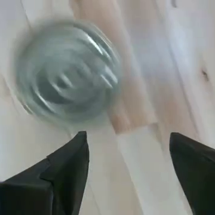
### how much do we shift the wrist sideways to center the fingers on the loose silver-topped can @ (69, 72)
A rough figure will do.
6 centimeters left

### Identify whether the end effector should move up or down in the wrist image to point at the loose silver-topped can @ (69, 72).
up

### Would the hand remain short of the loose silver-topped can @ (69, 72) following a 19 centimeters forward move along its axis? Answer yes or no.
no

